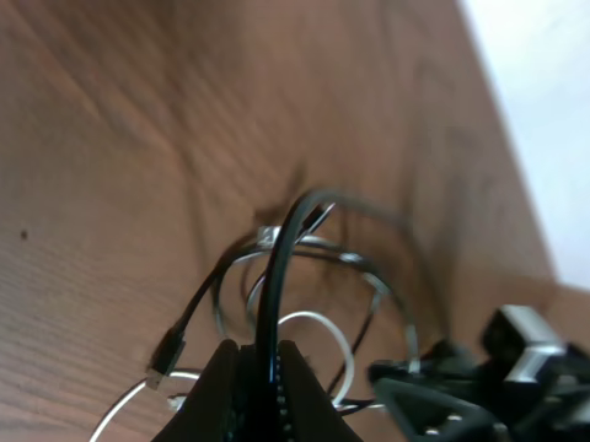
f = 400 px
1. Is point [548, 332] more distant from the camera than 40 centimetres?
no
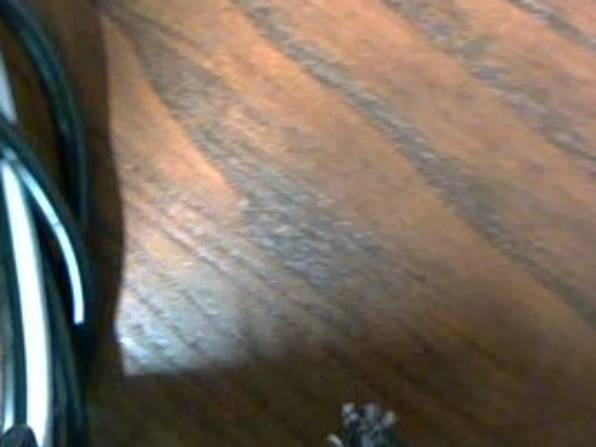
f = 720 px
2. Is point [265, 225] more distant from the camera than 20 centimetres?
no
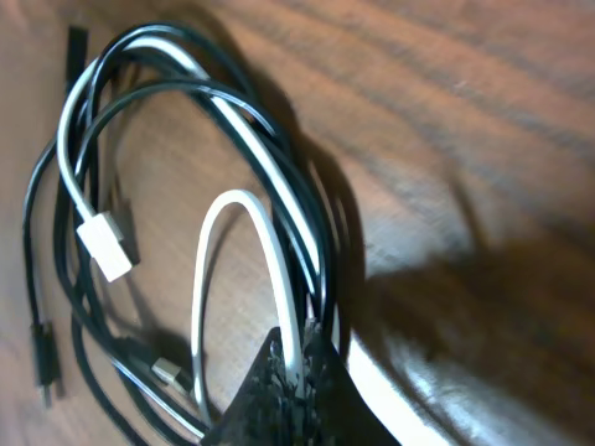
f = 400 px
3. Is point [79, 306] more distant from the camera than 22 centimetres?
no
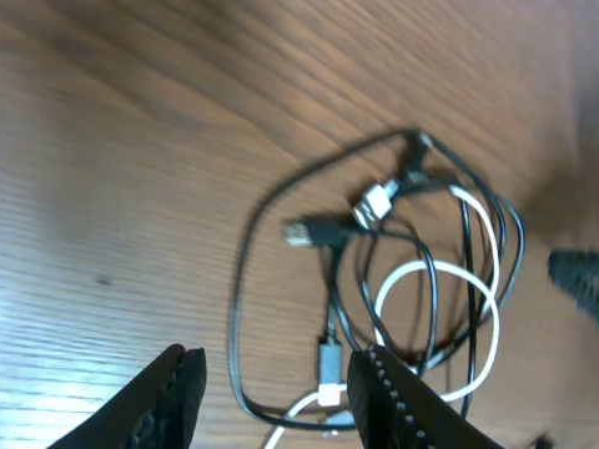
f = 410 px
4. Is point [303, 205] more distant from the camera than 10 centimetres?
yes
